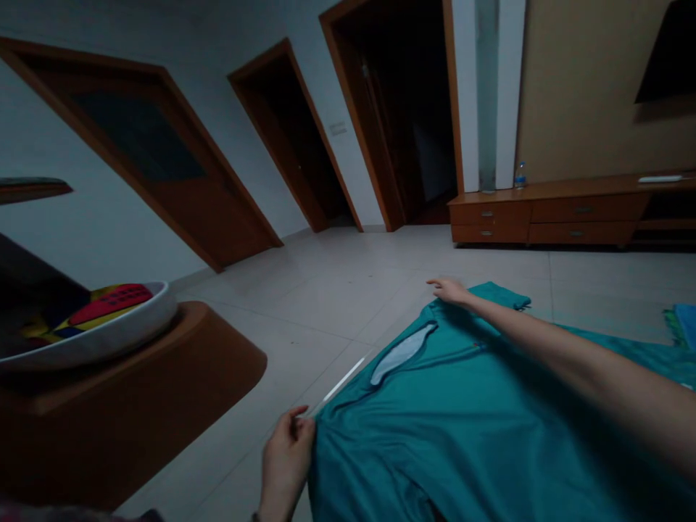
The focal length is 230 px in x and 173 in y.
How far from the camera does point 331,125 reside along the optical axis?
218.4cm

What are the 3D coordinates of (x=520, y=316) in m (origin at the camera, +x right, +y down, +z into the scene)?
(0.247, 0.105, 0.277)

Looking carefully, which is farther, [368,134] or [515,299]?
[368,134]

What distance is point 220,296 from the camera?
2147 millimetres

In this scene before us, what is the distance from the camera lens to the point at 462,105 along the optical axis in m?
1.377

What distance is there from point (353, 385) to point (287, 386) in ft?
2.358

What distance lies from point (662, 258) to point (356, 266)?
1.980 metres

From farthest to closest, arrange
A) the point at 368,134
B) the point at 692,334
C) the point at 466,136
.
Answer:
the point at 368,134
the point at 466,136
the point at 692,334

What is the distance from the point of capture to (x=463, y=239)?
1.618 m

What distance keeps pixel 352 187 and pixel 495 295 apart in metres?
2.281

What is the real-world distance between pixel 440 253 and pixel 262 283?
157.0 cm

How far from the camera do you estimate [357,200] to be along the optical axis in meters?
2.565

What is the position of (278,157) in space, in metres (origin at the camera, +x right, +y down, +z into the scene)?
(-0.758, -1.595, 2.956)

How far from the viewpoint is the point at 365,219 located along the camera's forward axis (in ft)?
8.819

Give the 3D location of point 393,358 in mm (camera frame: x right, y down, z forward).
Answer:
(94, 262, 440)

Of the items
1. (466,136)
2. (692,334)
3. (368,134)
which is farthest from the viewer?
(368,134)

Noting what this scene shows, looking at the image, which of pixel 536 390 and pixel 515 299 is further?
pixel 515 299

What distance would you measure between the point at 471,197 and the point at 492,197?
212 millimetres

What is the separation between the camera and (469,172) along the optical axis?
5.318ft

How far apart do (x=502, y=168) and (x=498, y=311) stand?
5.699ft

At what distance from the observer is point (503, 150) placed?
1395 millimetres

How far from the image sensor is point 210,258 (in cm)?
264.2
